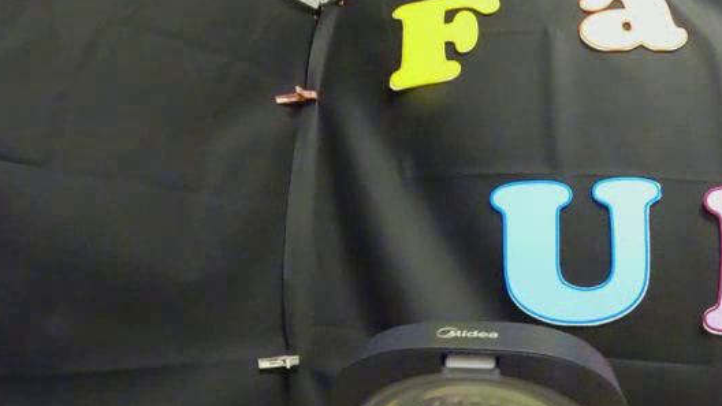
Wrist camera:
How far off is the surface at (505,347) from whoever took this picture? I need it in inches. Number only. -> 9.4
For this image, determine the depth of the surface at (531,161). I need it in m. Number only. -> 0.798
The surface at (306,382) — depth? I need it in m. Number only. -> 0.964
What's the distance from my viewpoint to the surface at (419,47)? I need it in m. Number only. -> 1.014
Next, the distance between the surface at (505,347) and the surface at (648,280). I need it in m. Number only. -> 0.570
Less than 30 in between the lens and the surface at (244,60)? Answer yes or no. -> no
